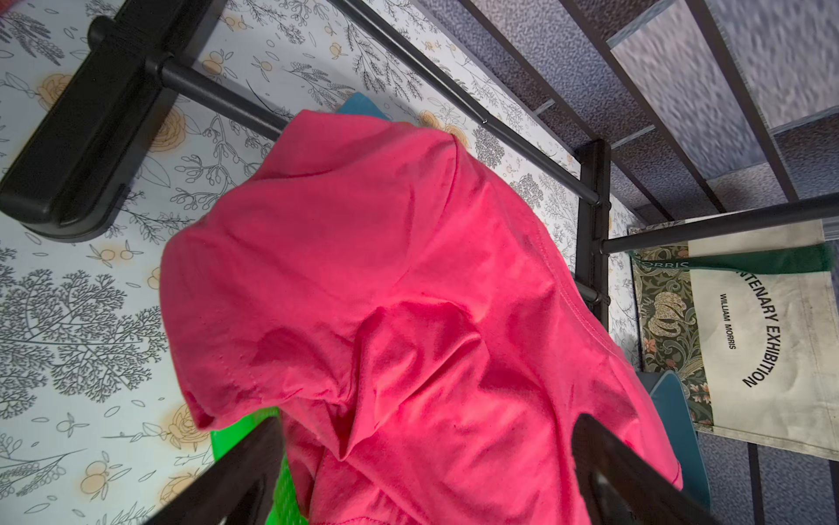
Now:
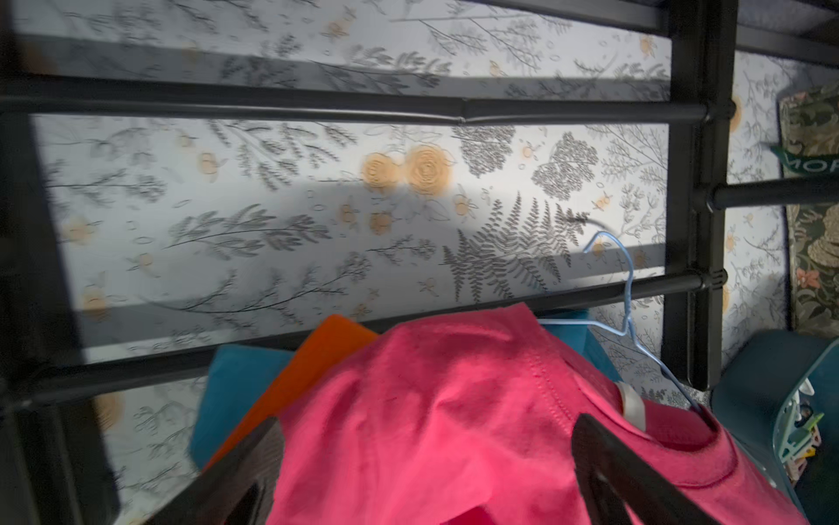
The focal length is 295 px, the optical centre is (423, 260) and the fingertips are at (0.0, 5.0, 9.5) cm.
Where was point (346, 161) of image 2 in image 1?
[413, 105]
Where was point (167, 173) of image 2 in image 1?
[309, 35]
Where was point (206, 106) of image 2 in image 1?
[359, 13]
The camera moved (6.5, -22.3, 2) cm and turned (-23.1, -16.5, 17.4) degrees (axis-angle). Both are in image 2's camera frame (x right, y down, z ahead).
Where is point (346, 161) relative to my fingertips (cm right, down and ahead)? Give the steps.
Same point in image 1: (413, 105)
Lens distortion: small
Without the rotation = (413, 105) rotated by (23.1, 16.5, -17.4) degrees = (423, -102)
Parallax in y = -102 - 161 = -263 px
Pixels from centre = -102 - 260 = -362 px
Depth = (focal length * move down - pixels from centre * move ahead) / parallax = (295 * (-22.3) - (-362) * 2) / (-263) = (-6578.5 - (-724)) / (-263) = -5854.5 / (-263) = 22.3 cm
Right of the camera: about -5.8 cm
Down from the camera: about -7.0 cm
From the fingertips = (right, down, depth) - fingertips = (-5.8, -7.0, 22.3) - (0.0, 5.0, 9.5) = (-5.8, -12.0, 12.8) cm
Would closing now pinch that exact spot? no
